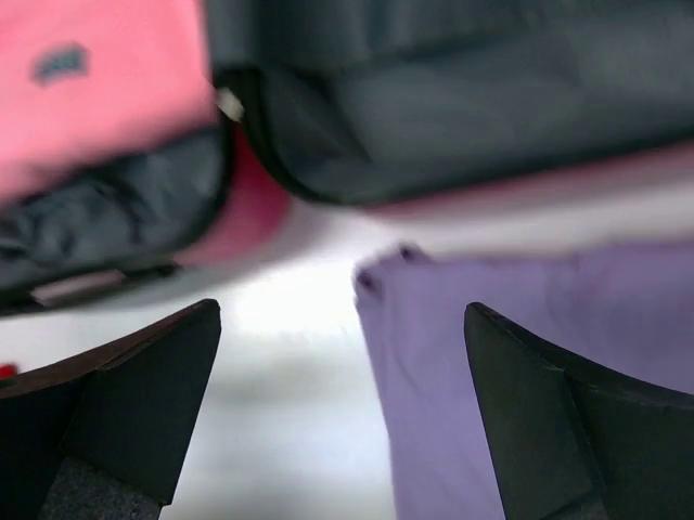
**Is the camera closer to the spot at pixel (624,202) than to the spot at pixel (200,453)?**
Yes.

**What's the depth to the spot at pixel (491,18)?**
Roughly 323 mm from the viewpoint.

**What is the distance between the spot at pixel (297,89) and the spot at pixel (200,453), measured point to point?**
Roughly 345 mm.

